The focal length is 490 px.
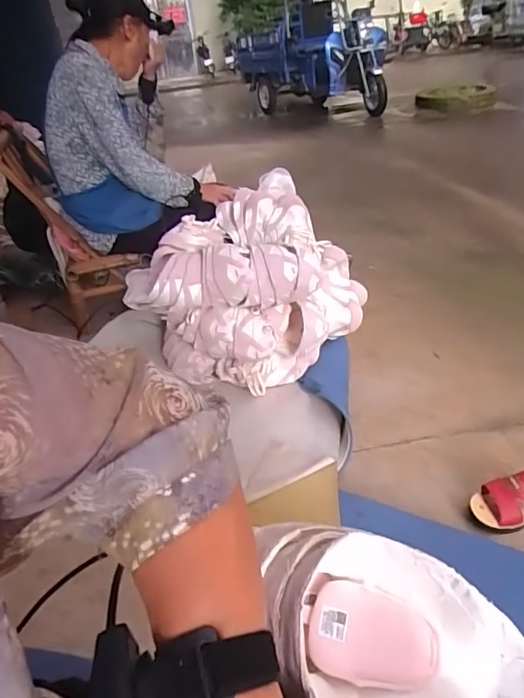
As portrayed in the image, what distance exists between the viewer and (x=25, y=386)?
220 millimetres

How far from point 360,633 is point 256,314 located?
0.782 meters

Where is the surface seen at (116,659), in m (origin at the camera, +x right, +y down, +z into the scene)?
(-0.074, 0.157, 0.251)

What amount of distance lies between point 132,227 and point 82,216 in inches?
5.38

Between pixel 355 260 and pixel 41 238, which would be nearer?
pixel 41 238

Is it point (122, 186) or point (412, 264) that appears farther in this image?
point (412, 264)

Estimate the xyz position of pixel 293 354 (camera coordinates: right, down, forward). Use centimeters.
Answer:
(7.7, 1.3, 119.2)

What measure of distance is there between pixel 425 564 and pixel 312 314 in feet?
2.518

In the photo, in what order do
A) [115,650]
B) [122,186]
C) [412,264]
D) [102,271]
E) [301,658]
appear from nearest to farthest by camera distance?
[115,650], [301,658], [122,186], [102,271], [412,264]

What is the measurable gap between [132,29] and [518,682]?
1.554m

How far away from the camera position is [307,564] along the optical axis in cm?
45.0

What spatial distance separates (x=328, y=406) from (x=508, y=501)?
39.5cm

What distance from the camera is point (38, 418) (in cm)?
22.0

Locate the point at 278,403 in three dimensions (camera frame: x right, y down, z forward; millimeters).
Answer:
(39, 132, 1197)

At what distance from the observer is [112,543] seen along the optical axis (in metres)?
0.262

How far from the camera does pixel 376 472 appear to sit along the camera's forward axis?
103.1 centimetres

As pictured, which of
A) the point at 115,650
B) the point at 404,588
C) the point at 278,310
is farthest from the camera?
the point at 278,310

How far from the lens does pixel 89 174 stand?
1.339 metres

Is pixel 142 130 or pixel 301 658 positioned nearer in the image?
pixel 301 658

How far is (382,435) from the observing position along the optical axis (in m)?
1.109

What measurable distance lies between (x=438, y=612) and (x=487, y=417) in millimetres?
767

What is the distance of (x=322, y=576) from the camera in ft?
1.640

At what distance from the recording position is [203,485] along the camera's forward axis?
0.255 m
